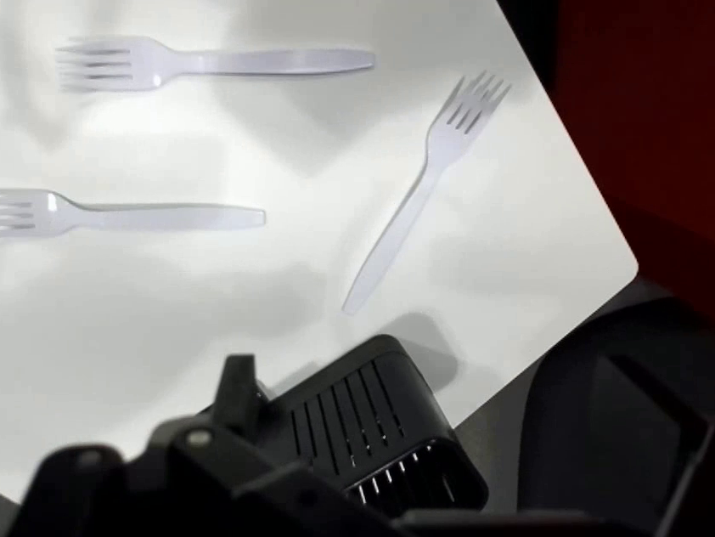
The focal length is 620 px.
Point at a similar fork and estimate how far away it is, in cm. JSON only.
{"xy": [116, 62], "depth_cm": 32.0}
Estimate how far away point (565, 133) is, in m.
0.36
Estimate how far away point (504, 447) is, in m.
0.72
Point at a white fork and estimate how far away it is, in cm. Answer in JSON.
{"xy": [475, 98], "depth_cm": 34.7}
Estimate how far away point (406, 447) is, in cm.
29.1
